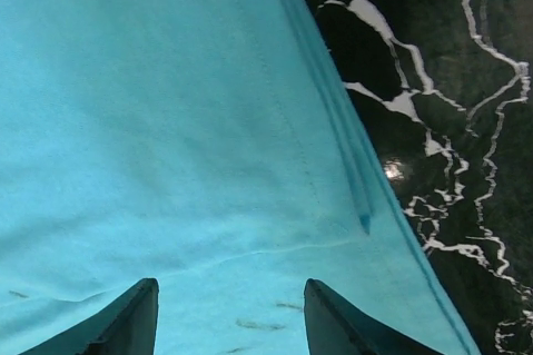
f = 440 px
Can you confirm the turquoise cloth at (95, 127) lies to the right of the end effector? Yes or no?
=> No
Could you estimate how far the turquoise cloth is from the camera? A rough figure will do.
=> 165 mm
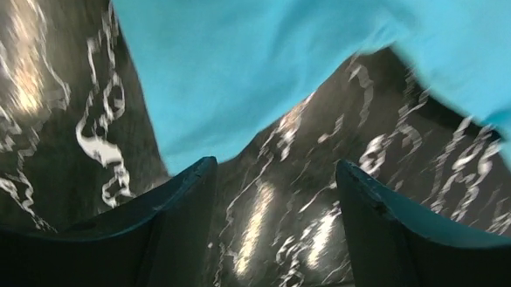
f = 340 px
Can you confirm the turquoise cloth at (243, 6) lies to the right of the end effector? Yes or no?
=> No
Could you estimate how far the turquoise cloth is from the camera? A rough figure will do.
=> 193 mm
